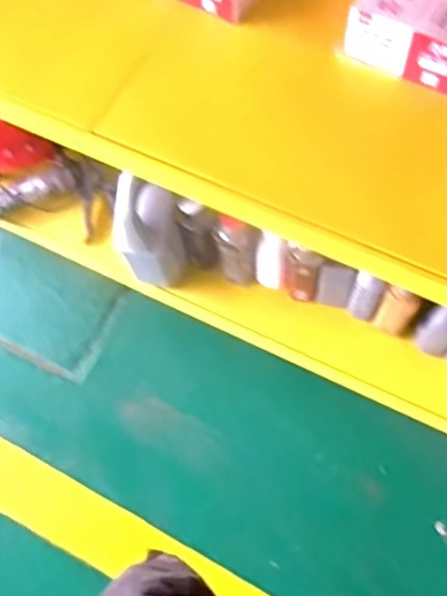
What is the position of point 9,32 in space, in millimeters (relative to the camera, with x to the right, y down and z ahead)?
(-286, -355, 832)

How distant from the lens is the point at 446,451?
1338 millimetres

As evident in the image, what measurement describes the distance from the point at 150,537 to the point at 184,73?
0.900 m

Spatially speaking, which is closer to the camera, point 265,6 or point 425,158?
point 425,158

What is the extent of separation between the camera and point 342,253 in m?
0.731

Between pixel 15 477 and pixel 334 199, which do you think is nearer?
pixel 334 199

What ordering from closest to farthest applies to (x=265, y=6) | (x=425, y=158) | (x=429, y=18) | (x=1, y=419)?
(x=429, y=18) → (x=425, y=158) → (x=265, y=6) → (x=1, y=419)

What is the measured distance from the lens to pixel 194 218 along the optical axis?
1.093 meters

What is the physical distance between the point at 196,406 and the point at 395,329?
47.0 cm

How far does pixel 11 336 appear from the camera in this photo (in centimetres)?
149.0

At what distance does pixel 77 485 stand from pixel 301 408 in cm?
49.2

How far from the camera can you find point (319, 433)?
53.73 inches

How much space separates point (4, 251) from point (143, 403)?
0.522 meters

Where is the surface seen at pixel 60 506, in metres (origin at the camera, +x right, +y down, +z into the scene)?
(-0.326, 0.417, 1.328)

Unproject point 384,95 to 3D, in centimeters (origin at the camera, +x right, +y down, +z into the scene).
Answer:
(20.8, -26.1, 79.1)

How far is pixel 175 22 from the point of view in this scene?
841 millimetres

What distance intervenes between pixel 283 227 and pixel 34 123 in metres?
0.357

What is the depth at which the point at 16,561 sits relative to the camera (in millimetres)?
1335

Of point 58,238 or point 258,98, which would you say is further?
point 58,238

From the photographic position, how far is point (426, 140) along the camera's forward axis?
793 millimetres

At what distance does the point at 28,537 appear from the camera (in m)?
1.363

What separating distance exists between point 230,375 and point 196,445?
162 millimetres

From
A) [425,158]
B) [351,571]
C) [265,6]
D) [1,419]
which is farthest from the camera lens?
[1,419]
